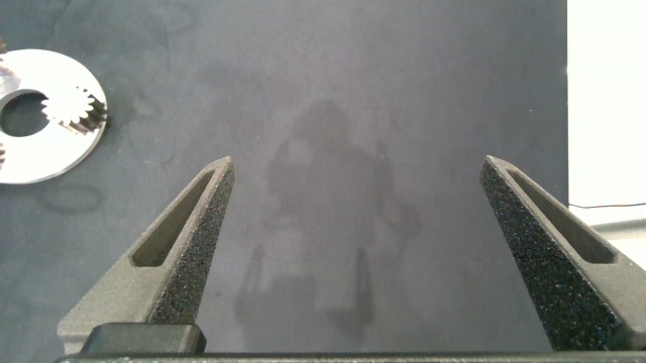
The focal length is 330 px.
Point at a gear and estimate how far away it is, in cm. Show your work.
Position in the image: (75, 110)
Endpoints: (66, 127), (84, 89)
Size in the image = √((84 − 66)² + (127 − 89)²) = 42 px
Physical size ≈ 3.9 cm
Depth = focal length × physical size ÷ size in the image = 330 × 3.9 ÷ 42 = 30.6 cm
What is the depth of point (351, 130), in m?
0.364
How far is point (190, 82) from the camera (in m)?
0.350
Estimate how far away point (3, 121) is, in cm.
31.3
